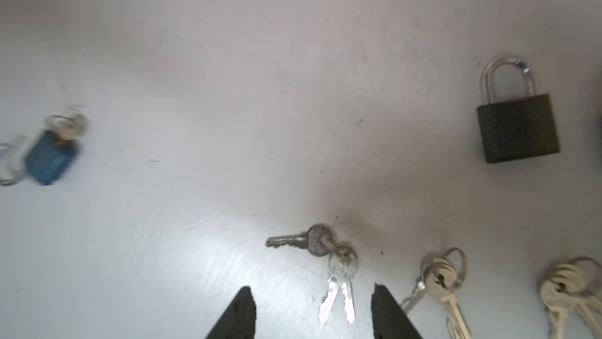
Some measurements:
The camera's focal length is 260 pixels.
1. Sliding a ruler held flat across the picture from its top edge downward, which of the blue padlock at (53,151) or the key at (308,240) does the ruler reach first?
the blue padlock
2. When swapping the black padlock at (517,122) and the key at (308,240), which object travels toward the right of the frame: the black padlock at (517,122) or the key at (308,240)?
the key
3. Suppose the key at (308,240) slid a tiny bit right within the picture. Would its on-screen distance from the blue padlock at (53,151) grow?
yes
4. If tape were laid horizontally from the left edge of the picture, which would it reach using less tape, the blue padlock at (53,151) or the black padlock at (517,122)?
the blue padlock
